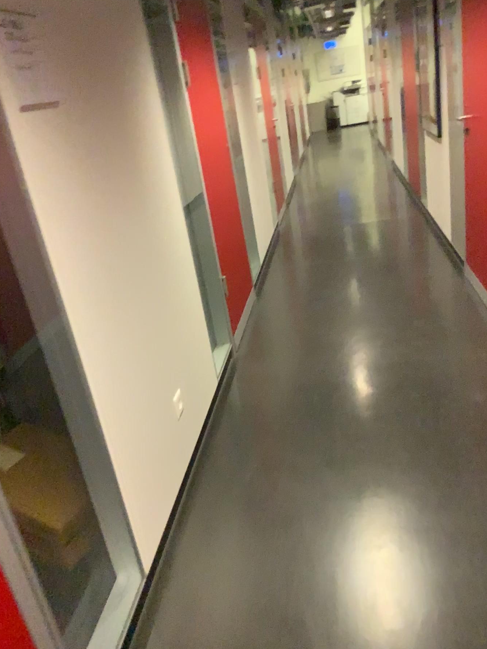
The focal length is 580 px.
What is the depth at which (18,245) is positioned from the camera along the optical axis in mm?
1414

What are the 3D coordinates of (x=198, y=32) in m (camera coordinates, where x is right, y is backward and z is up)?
(-0.27, -3.45, 1.74)

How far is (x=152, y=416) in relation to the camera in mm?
2040

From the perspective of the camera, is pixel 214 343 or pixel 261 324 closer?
pixel 214 343

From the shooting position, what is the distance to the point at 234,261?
383 centimetres

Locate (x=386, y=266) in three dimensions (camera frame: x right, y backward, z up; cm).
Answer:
(109, -444, 44)

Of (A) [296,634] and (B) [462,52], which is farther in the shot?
(B) [462,52]

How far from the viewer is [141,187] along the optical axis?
2.14 meters

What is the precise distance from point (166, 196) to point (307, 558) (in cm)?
153

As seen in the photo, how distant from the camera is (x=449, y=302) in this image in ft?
11.9

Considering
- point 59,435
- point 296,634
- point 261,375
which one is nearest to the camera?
point 296,634

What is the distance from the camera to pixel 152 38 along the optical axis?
267 cm

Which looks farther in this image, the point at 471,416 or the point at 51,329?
the point at 471,416

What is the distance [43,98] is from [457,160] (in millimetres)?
3138

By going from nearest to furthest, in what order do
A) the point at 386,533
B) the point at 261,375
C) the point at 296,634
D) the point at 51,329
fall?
1. the point at 51,329
2. the point at 296,634
3. the point at 386,533
4. the point at 261,375

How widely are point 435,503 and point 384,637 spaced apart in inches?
22.7

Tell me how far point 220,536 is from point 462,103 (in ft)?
9.37

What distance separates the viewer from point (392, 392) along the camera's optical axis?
2760 mm

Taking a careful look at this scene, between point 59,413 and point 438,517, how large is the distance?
1.36 m

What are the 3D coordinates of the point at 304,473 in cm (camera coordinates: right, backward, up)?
(24, -231, -59)

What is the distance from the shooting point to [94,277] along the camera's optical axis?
5.54ft

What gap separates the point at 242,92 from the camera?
4.72 metres

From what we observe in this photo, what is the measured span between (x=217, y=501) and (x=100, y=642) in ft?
2.35
